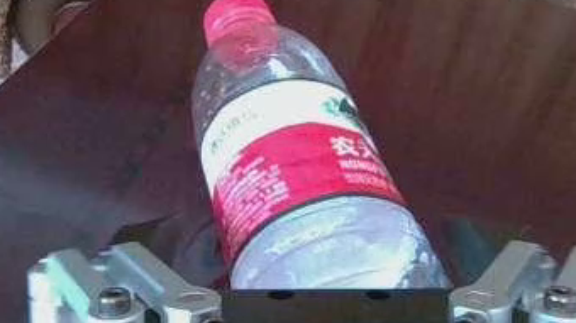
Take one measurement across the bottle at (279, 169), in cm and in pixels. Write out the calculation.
Real span ≈ 5.8 cm
Opposite edges: (214, 204), (363, 125)
Span in pixels = sqrt((363 - 214)^2 + (204 - 125)^2) = 169 px
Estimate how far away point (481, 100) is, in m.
0.36
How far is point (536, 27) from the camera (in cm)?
44.2
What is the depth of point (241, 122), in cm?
23.2
